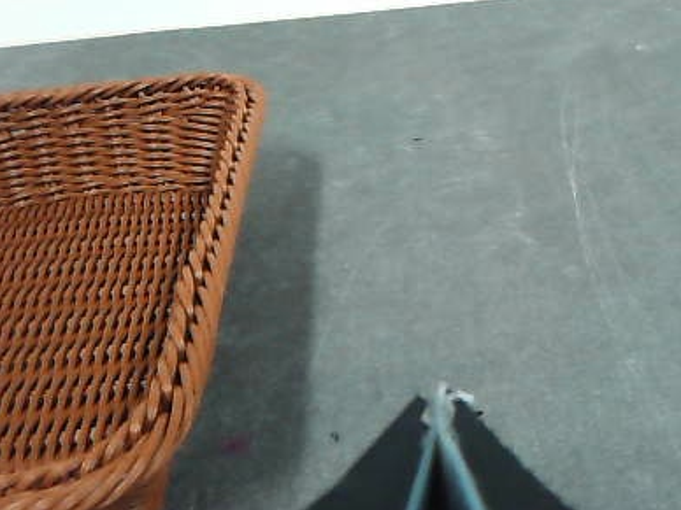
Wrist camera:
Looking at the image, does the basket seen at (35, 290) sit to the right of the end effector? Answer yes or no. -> No
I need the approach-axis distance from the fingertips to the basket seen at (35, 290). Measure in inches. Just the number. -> 8.3
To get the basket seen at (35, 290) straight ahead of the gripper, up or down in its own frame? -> down
